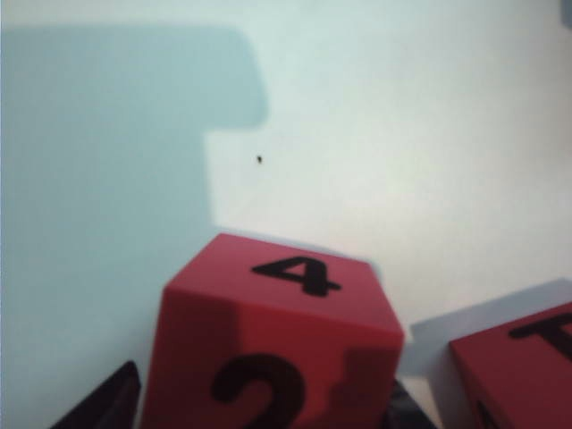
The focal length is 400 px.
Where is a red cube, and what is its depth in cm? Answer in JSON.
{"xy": [277, 335], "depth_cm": 8.3}
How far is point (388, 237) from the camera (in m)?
0.131
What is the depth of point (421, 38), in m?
0.121
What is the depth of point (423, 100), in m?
0.124
